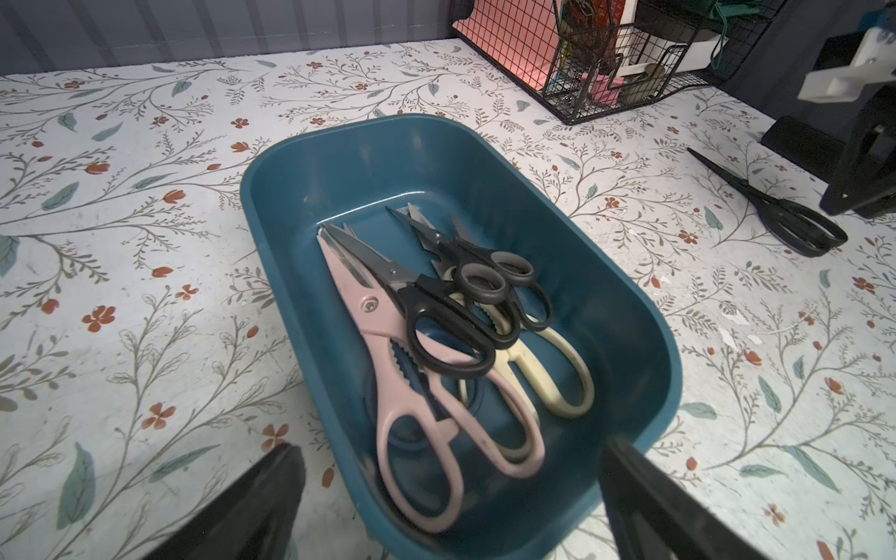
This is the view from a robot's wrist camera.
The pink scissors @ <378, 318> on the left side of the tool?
yes
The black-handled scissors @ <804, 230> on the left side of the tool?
no
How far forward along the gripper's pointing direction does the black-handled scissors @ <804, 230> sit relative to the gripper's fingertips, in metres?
0.237
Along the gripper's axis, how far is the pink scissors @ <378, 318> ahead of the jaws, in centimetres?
9.9
